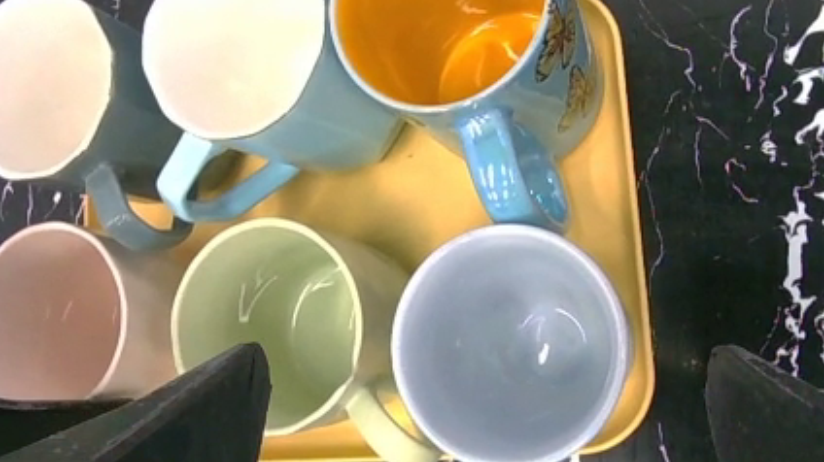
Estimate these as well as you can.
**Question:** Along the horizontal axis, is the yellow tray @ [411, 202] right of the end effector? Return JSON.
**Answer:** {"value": false}

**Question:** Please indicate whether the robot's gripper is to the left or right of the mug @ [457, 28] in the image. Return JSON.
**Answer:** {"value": "right"}

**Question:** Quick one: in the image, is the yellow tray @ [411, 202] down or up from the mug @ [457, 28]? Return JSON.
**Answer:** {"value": "down"}

